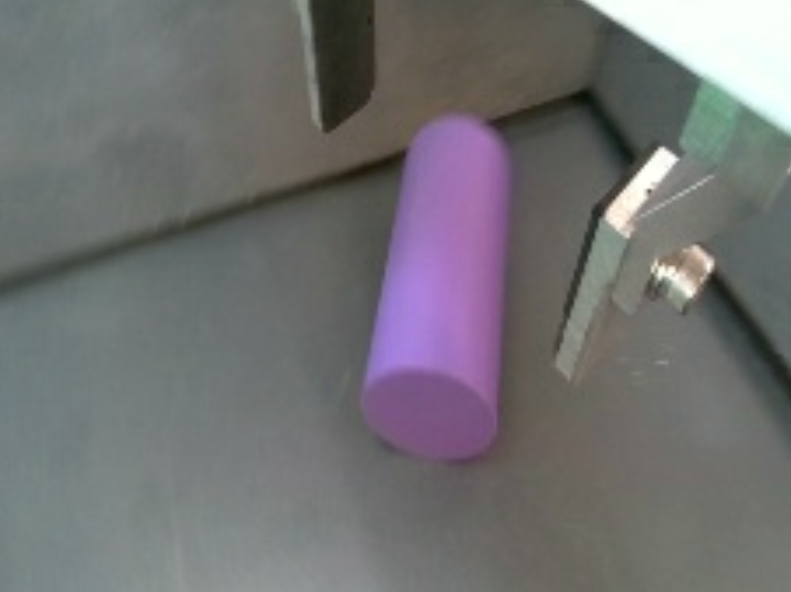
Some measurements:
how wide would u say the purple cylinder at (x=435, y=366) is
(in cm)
That'd be about 4.6 cm.
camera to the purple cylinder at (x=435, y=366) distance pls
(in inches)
I'd estimate 7.2 in.
